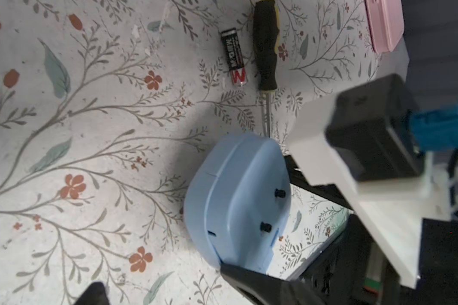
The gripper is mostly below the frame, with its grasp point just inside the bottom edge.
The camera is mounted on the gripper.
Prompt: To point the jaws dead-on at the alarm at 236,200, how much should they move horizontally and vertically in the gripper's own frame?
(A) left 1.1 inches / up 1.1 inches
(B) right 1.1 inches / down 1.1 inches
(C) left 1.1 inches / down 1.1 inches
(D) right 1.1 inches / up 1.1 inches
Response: B

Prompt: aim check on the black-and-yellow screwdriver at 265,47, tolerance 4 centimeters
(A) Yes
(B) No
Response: B

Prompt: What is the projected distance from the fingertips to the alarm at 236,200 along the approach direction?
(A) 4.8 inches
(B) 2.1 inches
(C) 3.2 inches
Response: C

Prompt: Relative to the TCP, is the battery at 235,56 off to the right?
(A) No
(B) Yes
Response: B

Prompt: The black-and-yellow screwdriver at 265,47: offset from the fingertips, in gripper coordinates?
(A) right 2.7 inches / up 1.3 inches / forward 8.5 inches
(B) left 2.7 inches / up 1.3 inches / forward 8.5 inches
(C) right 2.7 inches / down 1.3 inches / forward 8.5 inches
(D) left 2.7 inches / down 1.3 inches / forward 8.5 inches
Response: A

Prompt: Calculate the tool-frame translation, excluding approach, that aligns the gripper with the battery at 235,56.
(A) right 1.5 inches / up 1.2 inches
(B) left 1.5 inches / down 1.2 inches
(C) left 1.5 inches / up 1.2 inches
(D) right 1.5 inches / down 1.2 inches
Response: A

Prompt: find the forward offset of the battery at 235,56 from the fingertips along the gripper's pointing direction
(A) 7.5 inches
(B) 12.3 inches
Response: A

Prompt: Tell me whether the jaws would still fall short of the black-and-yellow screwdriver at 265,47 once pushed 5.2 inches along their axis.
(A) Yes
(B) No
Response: A

